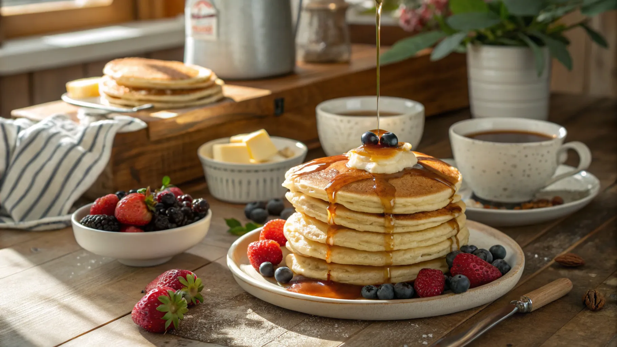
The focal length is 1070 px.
The white ceramic plate @ (377, 307) or the wooden crate @ (264, 113), which one's closer? Format: JSON
Answer: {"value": "white ceramic plate"}
Could you tell me the width of the white planter pot @ (507, 82)? Answer in cm. Format: JSON
Answer: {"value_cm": 10.6}
Could you figure out which of the white planter pot @ (507, 82) and the white speckled coffee cup @ (511, 158) is farther away? Format: JSON
Answer: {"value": "white planter pot"}
Between the two, the white ceramic plate @ (377, 307) and the pancake @ (372, 257), which is the larger? Format: JSON
Answer: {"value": "white ceramic plate"}
What is the maximum extent of the white speckled coffee cup @ (511, 158)? Answer in cm. Format: JSON
Answer: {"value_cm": 13.1}
How far from the white ceramic plate @ (377, 307) is the pancake @ (372, 257)? Answer in cm. Format: JSON
Answer: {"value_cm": 4.6}
Depth reading at the pancake @ (372, 257)? Answer in cm. Format: JSON
Answer: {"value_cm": 83.3}
Whats the length of the white bowl of berries @ (141, 225)
Answer in cm. Format: JSON
Answer: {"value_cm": 11.3}
